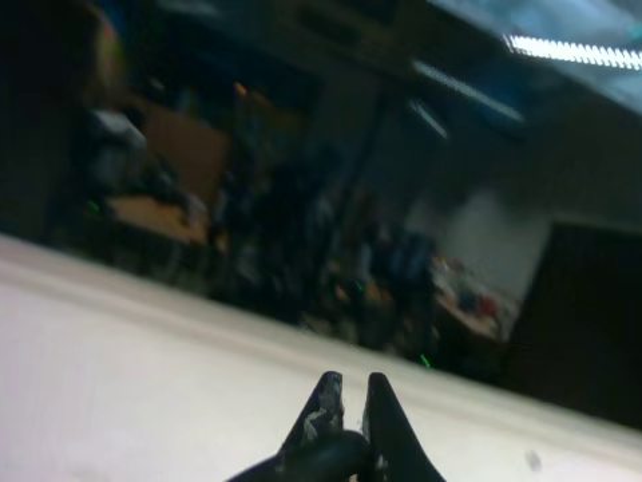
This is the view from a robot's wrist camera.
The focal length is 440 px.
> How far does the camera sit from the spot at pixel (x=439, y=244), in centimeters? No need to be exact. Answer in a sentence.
The z-distance from the camera to the spot at pixel (x=439, y=244) is 58 centimeters.
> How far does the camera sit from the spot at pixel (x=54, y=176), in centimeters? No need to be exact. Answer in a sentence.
The z-distance from the camera to the spot at pixel (x=54, y=176) is 53 centimeters.
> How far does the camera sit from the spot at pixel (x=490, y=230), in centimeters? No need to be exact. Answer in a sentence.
The z-distance from the camera to the spot at pixel (x=490, y=230) is 57 centimeters.
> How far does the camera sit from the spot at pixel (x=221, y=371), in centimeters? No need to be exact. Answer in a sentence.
The z-distance from the camera to the spot at pixel (x=221, y=371) is 51 centimeters.
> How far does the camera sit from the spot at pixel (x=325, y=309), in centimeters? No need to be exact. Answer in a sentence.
The z-distance from the camera to the spot at pixel (x=325, y=309) is 58 centimeters.
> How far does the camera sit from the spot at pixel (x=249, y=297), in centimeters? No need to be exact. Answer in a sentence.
The z-distance from the camera to the spot at pixel (x=249, y=297) is 57 centimeters.
